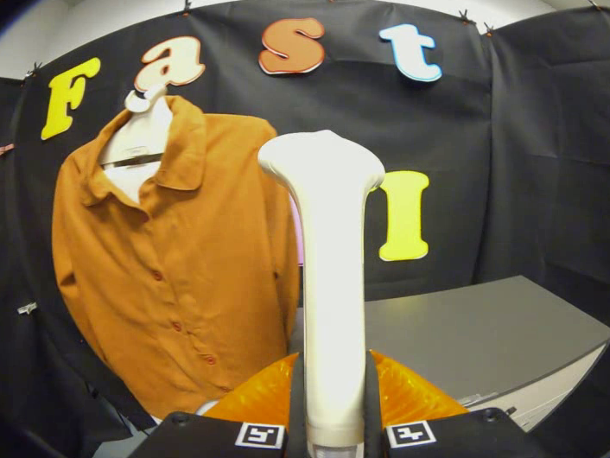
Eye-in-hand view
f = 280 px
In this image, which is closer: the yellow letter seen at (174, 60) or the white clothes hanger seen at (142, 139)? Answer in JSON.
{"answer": "white clothes hanger"}
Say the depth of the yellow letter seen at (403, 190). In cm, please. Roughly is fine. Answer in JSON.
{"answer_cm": 83}
